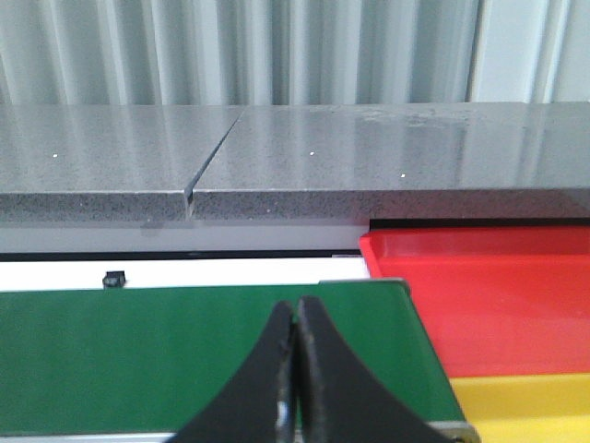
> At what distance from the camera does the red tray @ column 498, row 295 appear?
About 48.5cm.
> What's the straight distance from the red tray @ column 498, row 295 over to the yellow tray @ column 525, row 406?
About 16.9cm.
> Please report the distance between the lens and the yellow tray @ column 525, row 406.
About 33.1cm.
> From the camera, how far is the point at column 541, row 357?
About 39.8cm.
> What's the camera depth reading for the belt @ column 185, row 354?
About 30.8cm.
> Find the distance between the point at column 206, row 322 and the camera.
About 33.9cm.
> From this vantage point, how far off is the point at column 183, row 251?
About 57.8cm.
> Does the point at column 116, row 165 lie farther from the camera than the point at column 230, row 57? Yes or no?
No.
